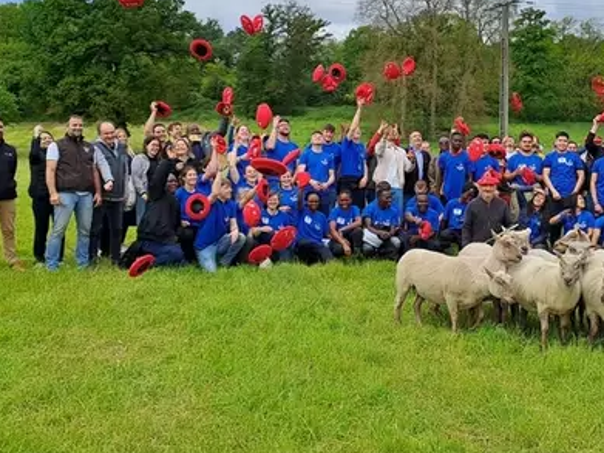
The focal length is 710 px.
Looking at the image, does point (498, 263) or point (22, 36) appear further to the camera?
point (22, 36)

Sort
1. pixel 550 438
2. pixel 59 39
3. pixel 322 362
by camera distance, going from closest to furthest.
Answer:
pixel 550 438 → pixel 322 362 → pixel 59 39

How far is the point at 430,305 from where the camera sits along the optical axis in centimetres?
1014

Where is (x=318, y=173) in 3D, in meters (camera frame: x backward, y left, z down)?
(-12.67, -0.31, -0.94)

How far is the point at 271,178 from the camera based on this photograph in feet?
39.6

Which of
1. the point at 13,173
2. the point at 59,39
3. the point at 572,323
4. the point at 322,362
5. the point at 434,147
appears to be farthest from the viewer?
the point at 59,39

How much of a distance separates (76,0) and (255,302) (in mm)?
42613

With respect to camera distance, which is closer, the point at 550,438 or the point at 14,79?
the point at 550,438

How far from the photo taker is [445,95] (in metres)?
40.7

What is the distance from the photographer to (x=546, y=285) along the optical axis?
8099 mm

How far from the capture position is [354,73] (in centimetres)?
4801

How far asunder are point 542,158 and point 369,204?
3.39 meters

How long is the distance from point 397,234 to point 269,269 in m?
2.49

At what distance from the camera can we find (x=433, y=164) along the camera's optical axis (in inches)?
539

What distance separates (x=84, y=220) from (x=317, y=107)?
4883 centimetres

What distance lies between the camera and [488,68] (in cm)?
4123

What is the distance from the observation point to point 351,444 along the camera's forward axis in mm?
5806

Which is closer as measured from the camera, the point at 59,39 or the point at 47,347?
the point at 47,347

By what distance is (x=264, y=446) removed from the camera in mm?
5805

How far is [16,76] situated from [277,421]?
48.5 meters

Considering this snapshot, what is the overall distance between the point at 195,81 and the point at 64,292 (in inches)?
1642

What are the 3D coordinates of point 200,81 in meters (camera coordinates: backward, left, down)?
(-51.43, 7.30, -10.50)

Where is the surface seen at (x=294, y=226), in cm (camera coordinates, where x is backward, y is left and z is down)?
(-1216, 12, -1)
